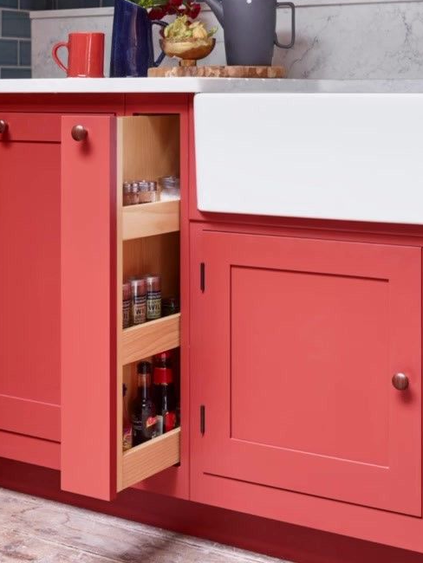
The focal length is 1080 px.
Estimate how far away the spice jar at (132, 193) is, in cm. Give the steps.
Opposite edges: (131, 181), (131, 205)
Physical size: about 4.9 cm
Size in pixels = 205 - 181 = 24 px
Depth = focal length * physical size / size in pixels = 1080 * 4.9 / 24 = 220.5 cm
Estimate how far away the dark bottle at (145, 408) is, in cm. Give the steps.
Opposite edges: (144, 361), (144, 442)
Physical size: about 17.2 cm
Size in pixels = 442 - 361 = 81 px
Depth = focal length * physical size / size in pixels = 1080 * 17.2 / 81 = 229.3 cm
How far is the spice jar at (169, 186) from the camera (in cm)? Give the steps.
Opposite edges: (169, 175), (169, 200)
Physical size: about 5.4 cm
Size in pixels = 200 - 175 = 25 px
Depth = focal length * physical size / size in pixels = 1080 * 5.4 / 25 = 233.3 cm
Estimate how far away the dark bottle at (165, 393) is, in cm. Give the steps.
Opposite edges: (162, 353), (168, 431)
Physical size: about 17.0 cm
Size in pixels = sqrt((168 - 162)^2 + (431 - 353)^2) = 78 px
Depth = focal length * physical size / size in pixels = 1080 * 17.0 / 78 = 235.4 cm
